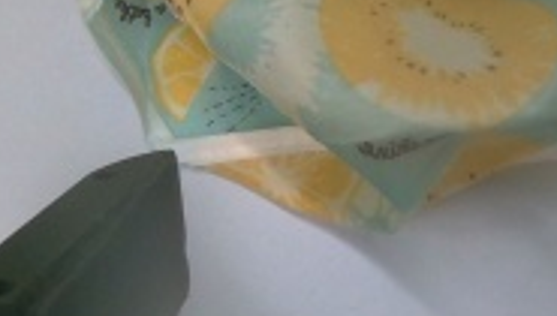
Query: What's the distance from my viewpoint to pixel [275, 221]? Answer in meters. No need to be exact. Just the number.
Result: 0.18
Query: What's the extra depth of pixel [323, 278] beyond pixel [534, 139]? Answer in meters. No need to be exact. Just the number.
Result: 0.06
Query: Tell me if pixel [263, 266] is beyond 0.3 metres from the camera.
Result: Nope
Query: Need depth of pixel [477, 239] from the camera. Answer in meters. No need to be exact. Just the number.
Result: 0.16
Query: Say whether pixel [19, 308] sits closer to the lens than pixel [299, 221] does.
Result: Yep
